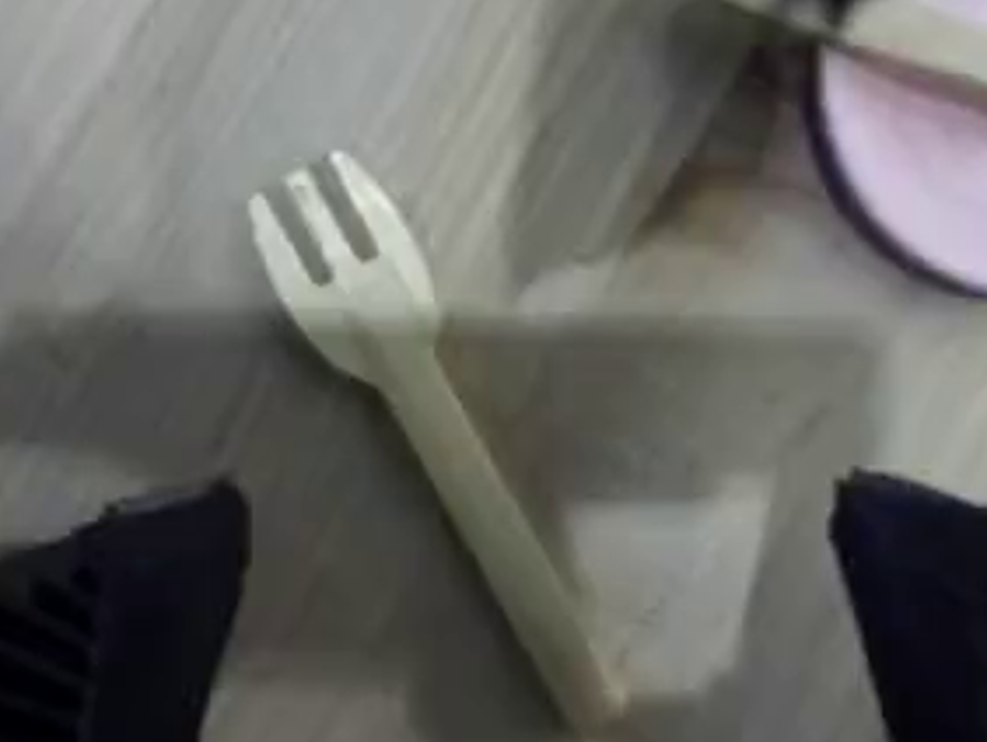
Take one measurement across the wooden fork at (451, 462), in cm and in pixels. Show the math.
True span ≈ 11.3 cm
Endpoints: (295, 171), (593, 726)
Span in pixels = √((593 − 295)² + (726 − 171)²) = 630 px
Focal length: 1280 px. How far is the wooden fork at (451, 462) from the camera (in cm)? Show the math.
Distance = focal length × true span ÷ span in pixels = 1280 × 11.3 ÷ 630 = 23.0 cm
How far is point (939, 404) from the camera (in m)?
0.240
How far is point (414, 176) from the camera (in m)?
0.224
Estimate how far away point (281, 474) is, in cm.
22.6
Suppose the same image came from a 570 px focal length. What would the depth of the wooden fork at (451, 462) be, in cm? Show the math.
Distance = focal length × true span ÷ span in pixels = 570 × 11.3 ÷ 630 = 10.2 cm
